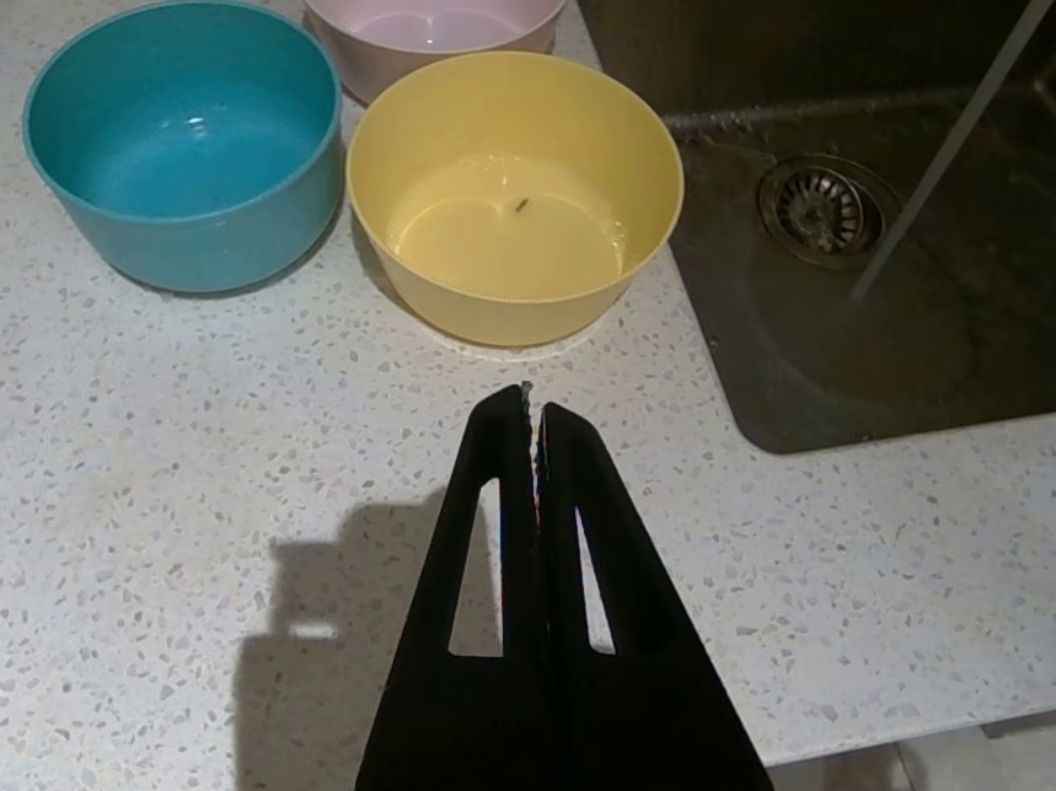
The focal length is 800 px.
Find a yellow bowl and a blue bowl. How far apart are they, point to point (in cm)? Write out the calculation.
Yellow bowl: at (513, 157), depth ≈ 34.3 cm
Blue bowl: at (185, 100), depth ≈ 33.8 cm
Gap across the image ≈ 14.2 cm
Depth gap = 34.3 - 33.8 = 0.5 cm
Distance = √(gap across the image² + depth gap²) = √(14.2² + 0.5²) = 14.2 cm
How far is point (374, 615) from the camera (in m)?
0.269
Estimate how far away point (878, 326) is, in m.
0.321
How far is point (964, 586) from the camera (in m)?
0.275
